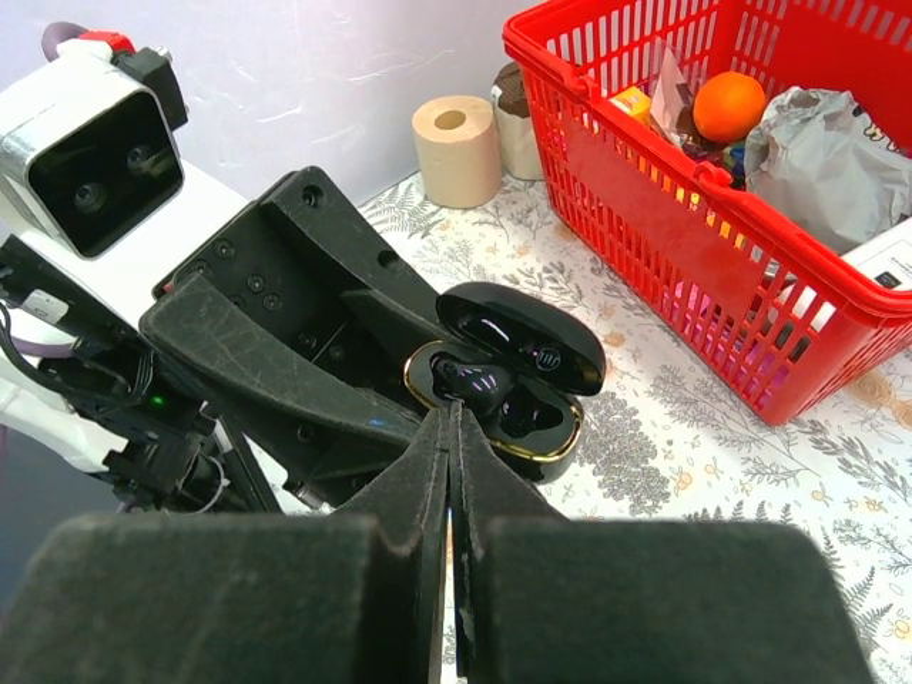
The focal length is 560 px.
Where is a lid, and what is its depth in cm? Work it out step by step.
Pixel: (536, 338)
Opposite edges: (440, 295), (604, 370)
Size in pixels = sqrt((604 - 440)^2 + (370 - 295)^2) = 180 px
Actual size ≈ 5.1 cm
Distance = focal length * actual size / size in pixels = 560 * 5.1 / 180 = 15.9 cm
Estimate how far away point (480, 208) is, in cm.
75.7
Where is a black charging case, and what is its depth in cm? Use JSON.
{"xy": [502, 327], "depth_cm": 15.7}
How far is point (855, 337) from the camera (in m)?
0.36
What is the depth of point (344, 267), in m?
0.18
